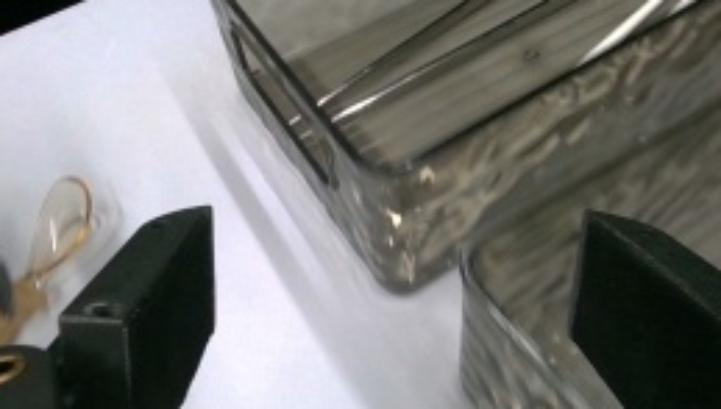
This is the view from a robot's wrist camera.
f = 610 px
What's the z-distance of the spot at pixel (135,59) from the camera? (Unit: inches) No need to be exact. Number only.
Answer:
13
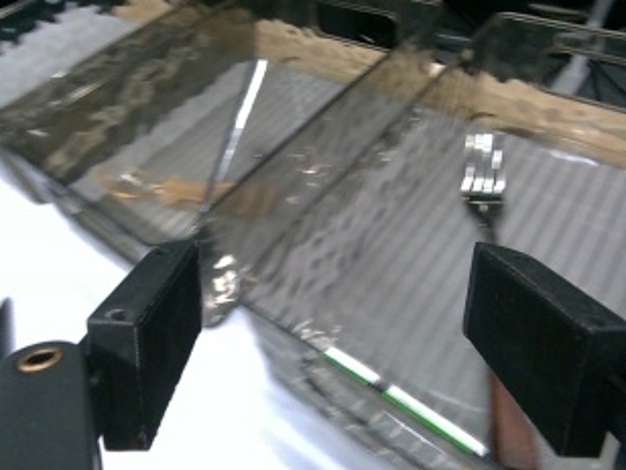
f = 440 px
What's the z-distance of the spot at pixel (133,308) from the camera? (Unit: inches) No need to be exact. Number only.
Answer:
3
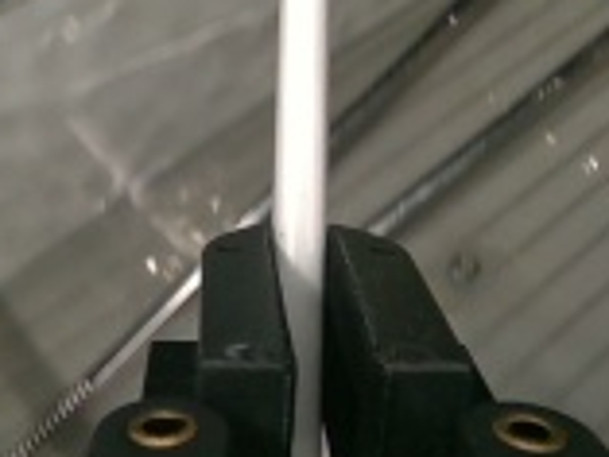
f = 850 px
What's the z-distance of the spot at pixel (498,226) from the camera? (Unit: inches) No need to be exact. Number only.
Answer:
8
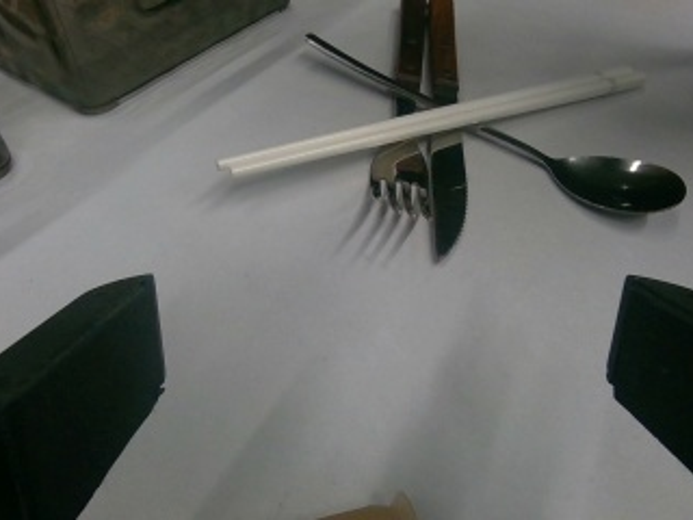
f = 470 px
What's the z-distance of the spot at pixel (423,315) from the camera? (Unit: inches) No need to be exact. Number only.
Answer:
6
